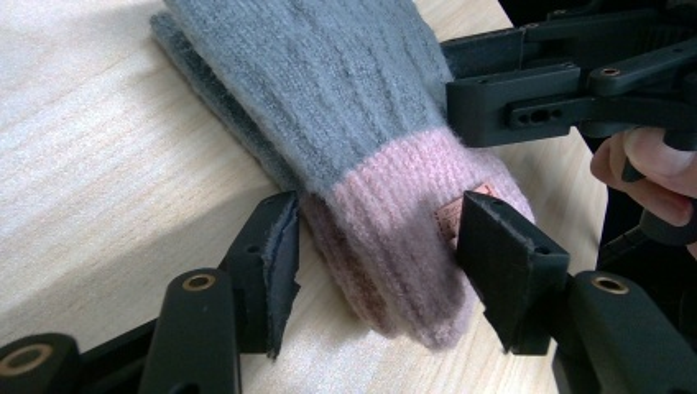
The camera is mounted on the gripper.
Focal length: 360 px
please estimate depth for the spot at pixel column 373, row 187
Round it.

about 9 cm

please estimate depth for the spot at pixel column 480, row 270
Round it.

about 8 cm

please estimate depth for the spot at pixel column 28, row 114
Round it.

about 8 cm

